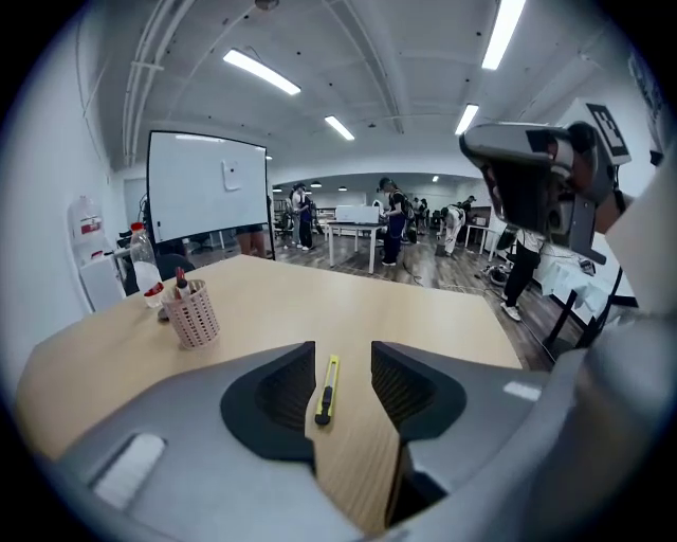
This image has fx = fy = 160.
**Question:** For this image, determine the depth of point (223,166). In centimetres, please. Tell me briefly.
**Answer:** 110 centimetres, roughly.

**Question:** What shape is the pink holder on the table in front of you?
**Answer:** It is roughly cylindrical, like a cup with an open top.

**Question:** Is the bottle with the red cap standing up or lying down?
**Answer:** The bottle is standing upright.

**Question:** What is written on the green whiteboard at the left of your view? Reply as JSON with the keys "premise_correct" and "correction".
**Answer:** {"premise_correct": false, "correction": "The board is white, not green."}

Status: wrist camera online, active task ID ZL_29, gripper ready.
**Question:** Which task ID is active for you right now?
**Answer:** Task ID ZL_29

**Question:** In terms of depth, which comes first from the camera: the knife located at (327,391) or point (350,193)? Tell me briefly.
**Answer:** The knife located at (327,391), it seems.

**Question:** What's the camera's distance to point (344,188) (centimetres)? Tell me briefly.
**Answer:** Estimated at 504 centimetres.

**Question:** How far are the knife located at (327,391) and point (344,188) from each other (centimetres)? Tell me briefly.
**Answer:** ~563 centimetres

